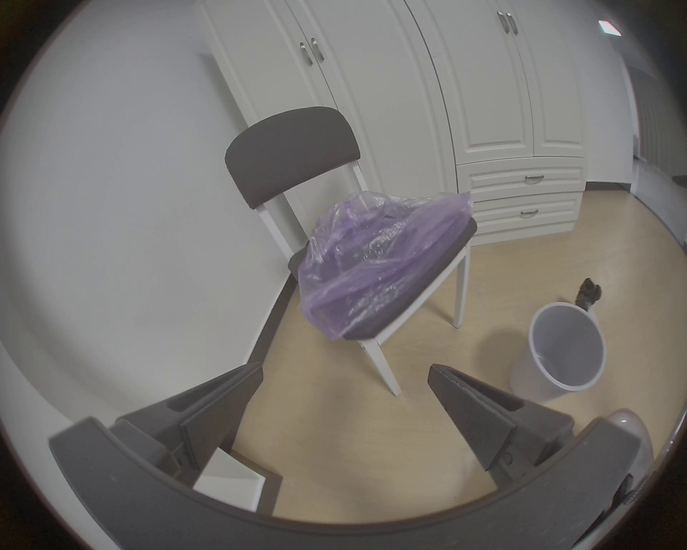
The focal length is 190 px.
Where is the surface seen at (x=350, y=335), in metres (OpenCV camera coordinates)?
(0.012, 0.089, 0.269)

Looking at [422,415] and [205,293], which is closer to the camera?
[422,415]

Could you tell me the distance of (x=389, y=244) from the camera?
307 millimetres

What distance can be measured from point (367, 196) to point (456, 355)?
0.583m

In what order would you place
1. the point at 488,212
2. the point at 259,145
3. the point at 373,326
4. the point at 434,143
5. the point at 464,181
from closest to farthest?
the point at 373,326, the point at 259,145, the point at 434,143, the point at 464,181, the point at 488,212

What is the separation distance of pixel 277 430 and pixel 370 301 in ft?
2.263

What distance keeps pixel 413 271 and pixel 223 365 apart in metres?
0.798

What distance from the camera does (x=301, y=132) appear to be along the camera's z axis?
16.81 inches

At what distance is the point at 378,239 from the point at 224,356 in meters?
0.758

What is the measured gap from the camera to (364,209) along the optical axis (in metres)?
0.426

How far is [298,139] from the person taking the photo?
42.8cm

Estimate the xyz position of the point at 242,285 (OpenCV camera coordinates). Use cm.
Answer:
(-47.7, 4.7, 81.6)

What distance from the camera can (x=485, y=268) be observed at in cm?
75.0

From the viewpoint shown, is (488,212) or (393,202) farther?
(488,212)

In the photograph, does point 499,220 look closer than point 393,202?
No

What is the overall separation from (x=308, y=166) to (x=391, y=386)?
2.163 feet

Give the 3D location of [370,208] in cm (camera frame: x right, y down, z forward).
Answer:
(6.6, -16.1, 42.6)

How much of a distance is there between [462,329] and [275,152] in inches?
32.86

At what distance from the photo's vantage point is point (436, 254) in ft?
0.949

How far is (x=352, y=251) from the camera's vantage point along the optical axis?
1.182 feet

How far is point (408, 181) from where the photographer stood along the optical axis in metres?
0.726

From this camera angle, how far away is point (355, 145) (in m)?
0.517

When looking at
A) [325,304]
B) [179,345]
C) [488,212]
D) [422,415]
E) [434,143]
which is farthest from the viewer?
[488,212]
